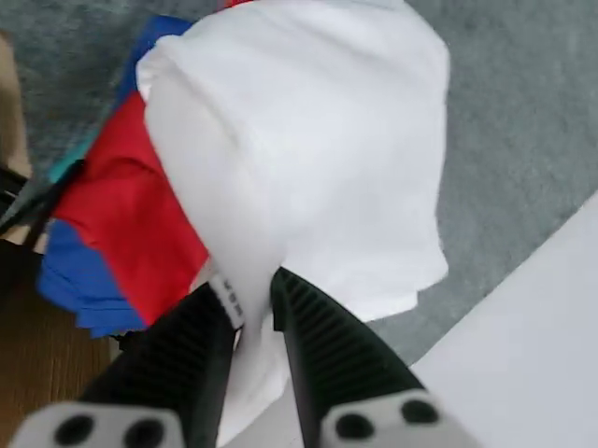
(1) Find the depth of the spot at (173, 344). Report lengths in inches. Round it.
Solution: 4 inches
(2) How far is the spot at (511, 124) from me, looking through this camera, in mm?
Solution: 319 millimetres
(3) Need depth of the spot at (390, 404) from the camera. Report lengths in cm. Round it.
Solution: 8 centimetres
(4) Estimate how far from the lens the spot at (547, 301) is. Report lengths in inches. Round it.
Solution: 16 inches
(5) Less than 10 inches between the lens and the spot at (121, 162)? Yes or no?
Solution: yes
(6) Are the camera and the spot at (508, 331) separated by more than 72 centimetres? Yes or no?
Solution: no
